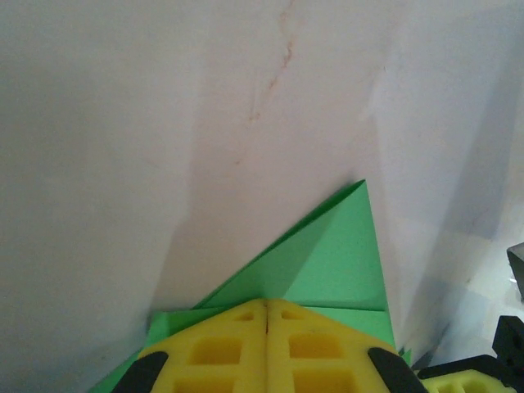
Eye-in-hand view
Q: Could you tell me how far to the left or right the paper at pixel <336, 263> is from the fingers? I need it in centimetres.
A: 2.3 centimetres to the right
Q: Up or down, and how much, to bring the fingers in line with the paper at pixel <336, 263> in the wrist camera picture? I need it in centimetres.
A: 0.4 centimetres up
Q: By how much should the gripper move forward to bring its tips level with the paper at pixel <336, 263>? I need it in centimetres.
A: About 2.0 centimetres
